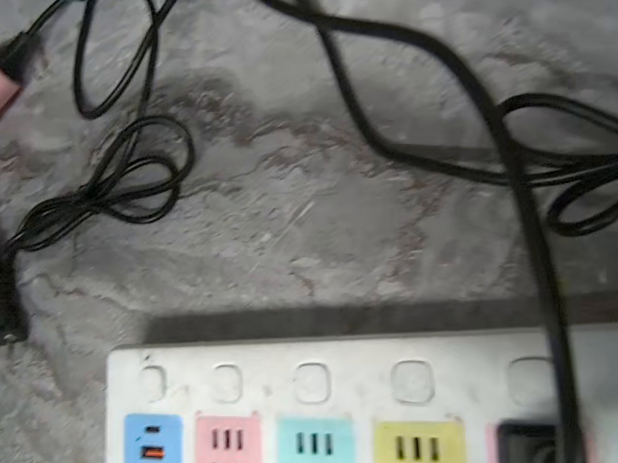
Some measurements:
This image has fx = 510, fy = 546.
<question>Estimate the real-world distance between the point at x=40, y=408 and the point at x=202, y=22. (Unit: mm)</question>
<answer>about 244 mm</answer>
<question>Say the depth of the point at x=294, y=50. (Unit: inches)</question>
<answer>about 11.4 in</answer>
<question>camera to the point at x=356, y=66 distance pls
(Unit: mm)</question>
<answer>about 276 mm</answer>
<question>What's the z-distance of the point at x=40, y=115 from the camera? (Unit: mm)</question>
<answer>about 343 mm</answer>
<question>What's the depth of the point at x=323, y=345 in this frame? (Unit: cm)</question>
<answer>about 22.0 cm</answer>
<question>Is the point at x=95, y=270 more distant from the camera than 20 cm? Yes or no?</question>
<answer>yes</answer>
